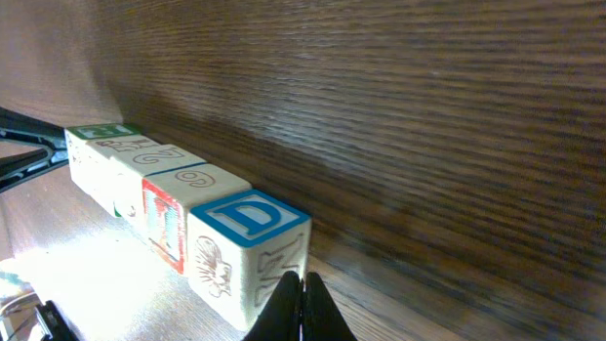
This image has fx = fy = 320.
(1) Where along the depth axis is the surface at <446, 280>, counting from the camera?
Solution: 0.083 meters
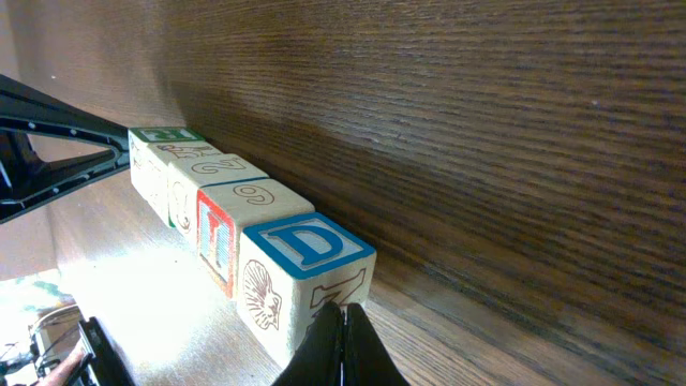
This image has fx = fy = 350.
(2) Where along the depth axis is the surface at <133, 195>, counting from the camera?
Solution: 0.300 meters
